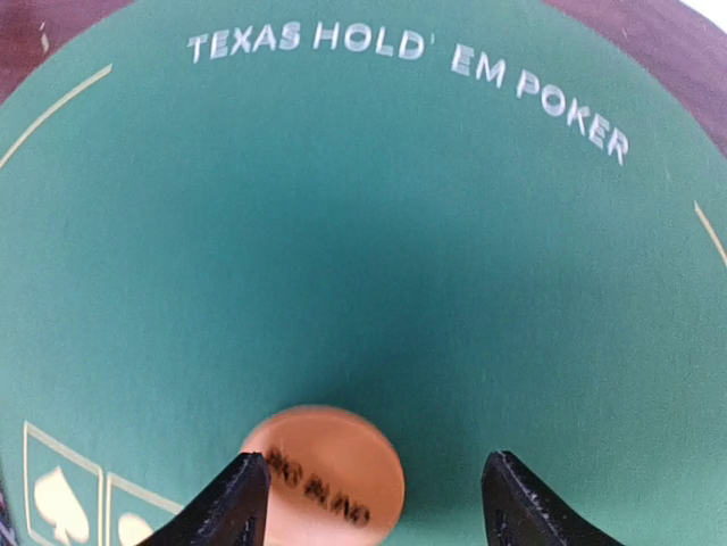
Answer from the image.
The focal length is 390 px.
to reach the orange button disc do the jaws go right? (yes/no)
No

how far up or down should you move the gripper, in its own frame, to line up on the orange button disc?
0.2 cm down

